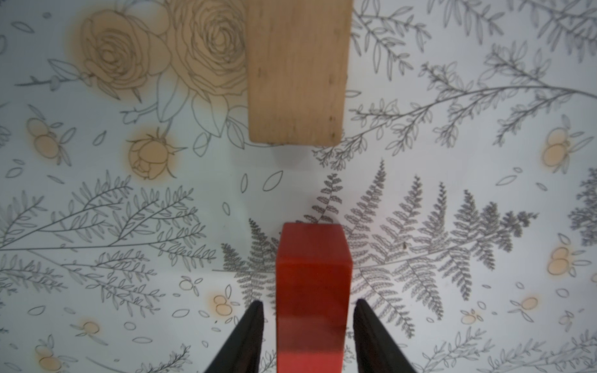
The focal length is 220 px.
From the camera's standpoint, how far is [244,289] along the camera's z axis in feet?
0.391

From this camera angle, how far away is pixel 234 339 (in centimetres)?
7.2

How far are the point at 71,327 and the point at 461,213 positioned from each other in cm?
22.2

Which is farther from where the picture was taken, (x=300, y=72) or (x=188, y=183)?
(x=188, y=183)

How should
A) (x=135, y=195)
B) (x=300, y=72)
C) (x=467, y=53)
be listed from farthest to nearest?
(x=135, y=195) → (x=467, y=53) → (x=300, y=72)

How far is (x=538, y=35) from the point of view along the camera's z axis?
8.2cm

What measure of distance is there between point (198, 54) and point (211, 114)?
22 millimetres

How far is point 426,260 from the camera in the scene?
11.2cm

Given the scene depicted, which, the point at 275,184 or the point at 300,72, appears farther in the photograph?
the point at 275,184

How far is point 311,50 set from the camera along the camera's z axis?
0.198ft

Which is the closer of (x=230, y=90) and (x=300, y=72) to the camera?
(x=300, y=72)

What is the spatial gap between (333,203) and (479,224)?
0.074m

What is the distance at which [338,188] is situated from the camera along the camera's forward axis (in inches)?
4.01

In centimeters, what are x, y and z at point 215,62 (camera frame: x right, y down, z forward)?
(-3.3, -4.7, 8.9)

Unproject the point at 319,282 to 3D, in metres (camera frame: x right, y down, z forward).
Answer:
(0.008, 0.033, 0.080)

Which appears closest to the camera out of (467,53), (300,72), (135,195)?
(300,72)

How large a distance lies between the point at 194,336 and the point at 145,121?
0.114 m

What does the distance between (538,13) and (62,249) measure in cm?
23.4

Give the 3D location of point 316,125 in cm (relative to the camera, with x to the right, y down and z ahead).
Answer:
(0.6, -1.7, 6.6)

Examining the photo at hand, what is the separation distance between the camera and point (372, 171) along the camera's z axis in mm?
99

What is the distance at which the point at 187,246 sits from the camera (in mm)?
113

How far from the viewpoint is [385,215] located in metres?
0.105

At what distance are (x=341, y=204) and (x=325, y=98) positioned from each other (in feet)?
0.174
